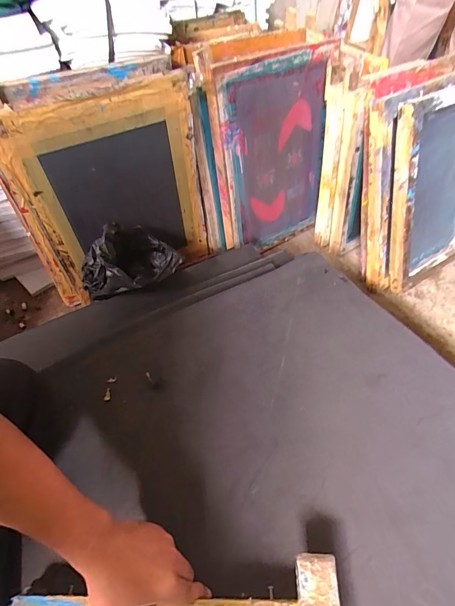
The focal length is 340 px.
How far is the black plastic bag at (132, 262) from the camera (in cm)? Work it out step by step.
Edges: (83, 262), (182, 262)
True span ≈ 20.4 cm
Span in pixels = 182 − 83 = 99 px
Depth = focal length × true span ÷ span in pixels = 340 × 20.4 ÷ 99 = 70.1 cm
